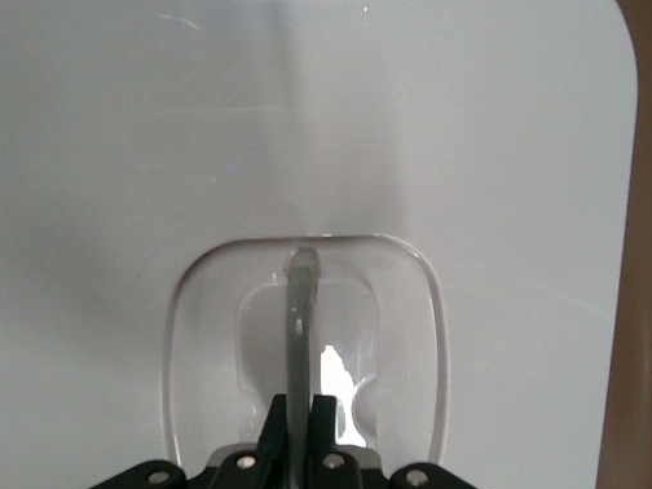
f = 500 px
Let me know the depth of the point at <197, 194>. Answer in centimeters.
15.8
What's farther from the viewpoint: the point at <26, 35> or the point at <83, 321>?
point at <83, 321>
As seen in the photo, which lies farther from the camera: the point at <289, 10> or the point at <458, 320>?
point at <458, 320>
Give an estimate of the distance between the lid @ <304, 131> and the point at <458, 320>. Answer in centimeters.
8.1
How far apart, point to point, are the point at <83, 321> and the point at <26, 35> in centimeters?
8.6
